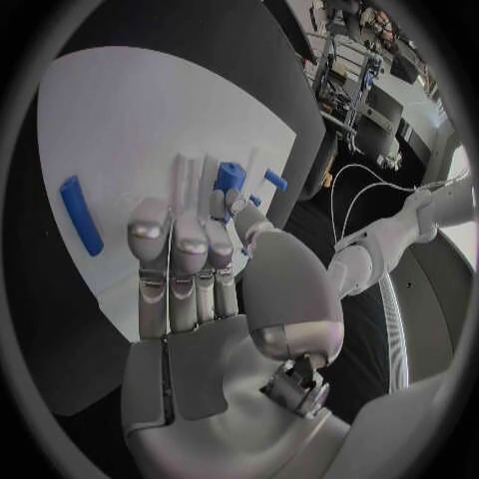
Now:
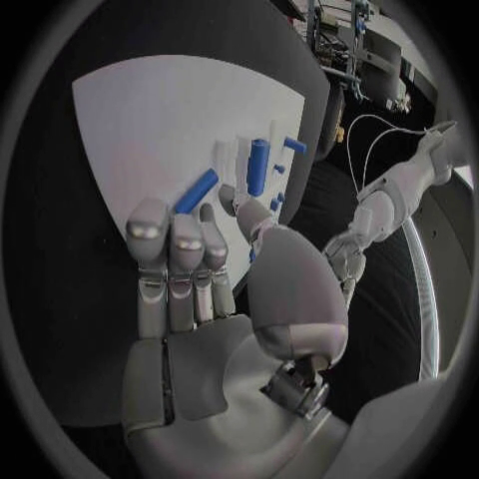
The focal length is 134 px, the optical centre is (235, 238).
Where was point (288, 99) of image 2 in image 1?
[278, 131]
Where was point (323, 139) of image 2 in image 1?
[311, 181]
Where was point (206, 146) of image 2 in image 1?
[164, 158]
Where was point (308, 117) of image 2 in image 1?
[297, 155]
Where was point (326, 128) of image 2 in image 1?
[315, 171]
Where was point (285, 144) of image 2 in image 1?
[266, 176]
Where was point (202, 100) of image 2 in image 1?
[167, 104]
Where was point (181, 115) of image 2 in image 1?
[138, 117]
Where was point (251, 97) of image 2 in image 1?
[231, 115]
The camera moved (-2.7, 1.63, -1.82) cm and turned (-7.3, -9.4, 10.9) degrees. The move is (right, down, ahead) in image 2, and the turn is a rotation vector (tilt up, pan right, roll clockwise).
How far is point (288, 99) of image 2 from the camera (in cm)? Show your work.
In image 1: (278, 131)
Lens distortion: too large to triangulate
Estimated depth: about 18.3 cm
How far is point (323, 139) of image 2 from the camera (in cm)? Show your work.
In image 1: (311, 181)
Lens distortion: too large to triangulate
Estimated depth: about 101.3 cm
